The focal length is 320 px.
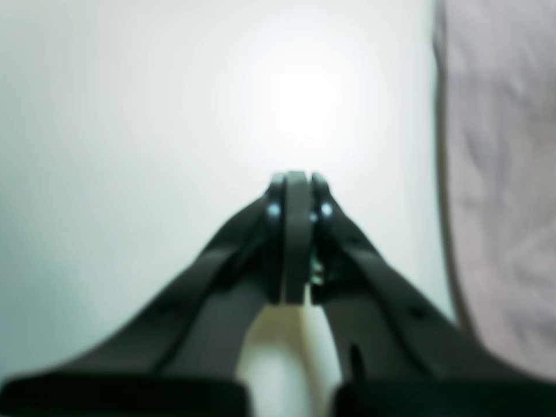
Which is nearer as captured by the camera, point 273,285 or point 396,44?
point 273,285

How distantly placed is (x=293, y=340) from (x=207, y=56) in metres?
0.158

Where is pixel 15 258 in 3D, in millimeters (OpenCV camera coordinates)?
(-135, 26, 167)

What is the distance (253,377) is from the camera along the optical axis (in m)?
0.159

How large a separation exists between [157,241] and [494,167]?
0.184 meters

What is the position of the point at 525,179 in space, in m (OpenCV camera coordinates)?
(0.136, -0.016, 0.166)

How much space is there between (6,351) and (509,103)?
0.298m

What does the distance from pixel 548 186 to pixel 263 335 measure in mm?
174

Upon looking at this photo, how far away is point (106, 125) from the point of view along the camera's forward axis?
171 millimetres

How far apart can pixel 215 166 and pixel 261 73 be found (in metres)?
0.057

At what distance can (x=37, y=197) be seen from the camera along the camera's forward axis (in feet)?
0.552

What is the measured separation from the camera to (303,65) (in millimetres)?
172

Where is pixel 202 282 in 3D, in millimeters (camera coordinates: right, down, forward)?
(-17, 17, 71)

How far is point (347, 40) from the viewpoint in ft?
0.563

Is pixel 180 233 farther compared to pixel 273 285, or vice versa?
pixel 180 233

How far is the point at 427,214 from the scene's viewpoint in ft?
0.536

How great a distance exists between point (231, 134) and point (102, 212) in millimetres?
79

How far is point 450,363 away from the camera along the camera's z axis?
0.169ft

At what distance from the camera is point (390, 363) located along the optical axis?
0.062 meters

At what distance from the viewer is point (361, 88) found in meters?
0.170

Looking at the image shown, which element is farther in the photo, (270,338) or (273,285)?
(270,338)
